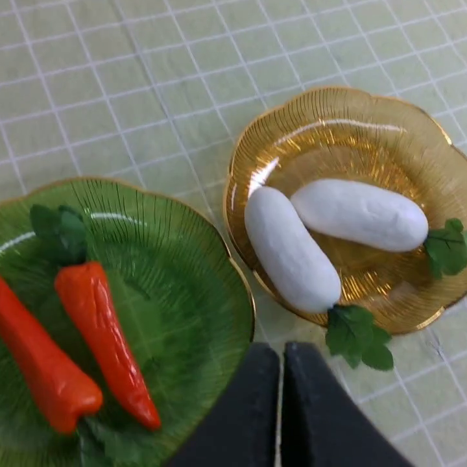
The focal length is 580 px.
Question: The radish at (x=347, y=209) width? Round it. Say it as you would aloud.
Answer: Two inches

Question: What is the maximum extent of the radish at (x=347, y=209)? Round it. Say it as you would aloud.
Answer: Five inches

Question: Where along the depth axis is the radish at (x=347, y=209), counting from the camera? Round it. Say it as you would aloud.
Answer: Twenty inches

